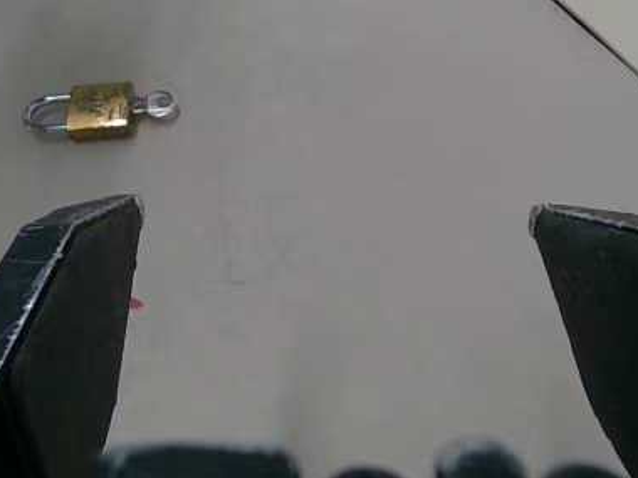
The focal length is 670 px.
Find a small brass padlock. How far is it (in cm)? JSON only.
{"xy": [103, 109], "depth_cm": 24.9}
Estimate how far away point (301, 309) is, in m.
0.208
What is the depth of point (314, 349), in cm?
19.9
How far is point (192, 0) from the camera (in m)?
0.299
